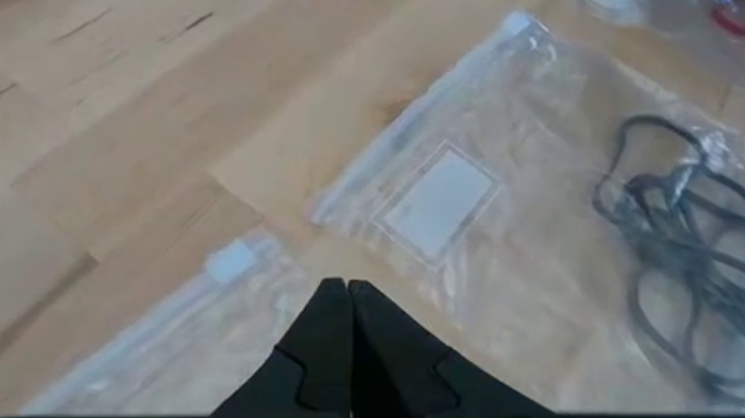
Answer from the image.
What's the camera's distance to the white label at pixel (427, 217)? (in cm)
19.0 cm.
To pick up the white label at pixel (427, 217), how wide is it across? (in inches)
0.9 in.
